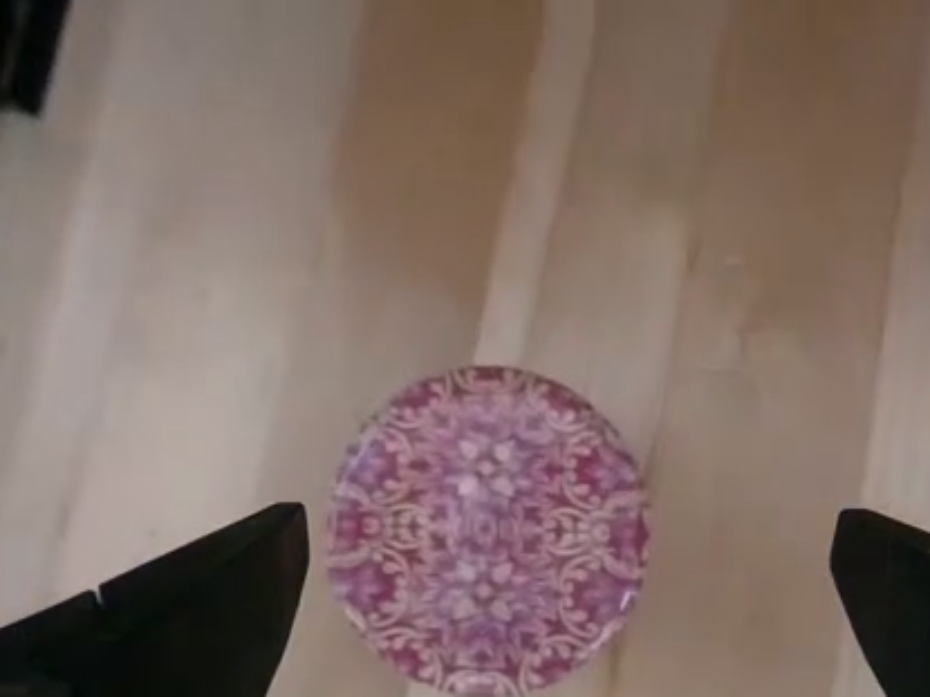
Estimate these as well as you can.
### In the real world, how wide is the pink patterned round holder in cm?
5.9 centimetres

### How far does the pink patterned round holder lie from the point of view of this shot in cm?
13.5 centimetres

